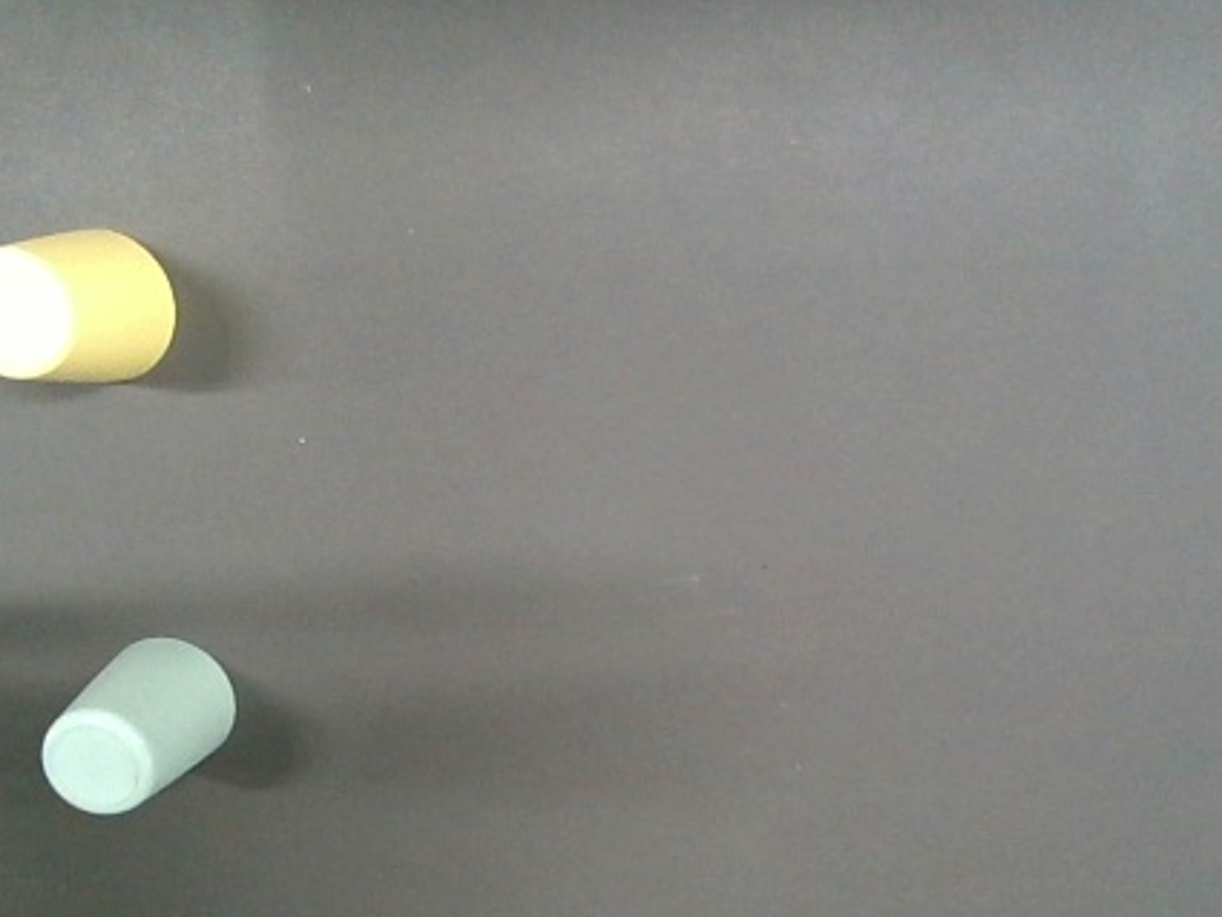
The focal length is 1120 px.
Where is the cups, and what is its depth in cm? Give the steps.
Pixel: (142, 728)
Opposite edges: (68, 800), (211, 658)
Apparent size = √((211 − 68)² + (800 − 658)²) = 202 px
True size ≈ 10.4 cm
Depth = focal length × true size / apparent size = 1120 × 10.4 / 202 = 57.7 cm
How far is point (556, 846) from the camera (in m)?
0.637
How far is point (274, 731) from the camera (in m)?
0.626
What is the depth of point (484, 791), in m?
0.630
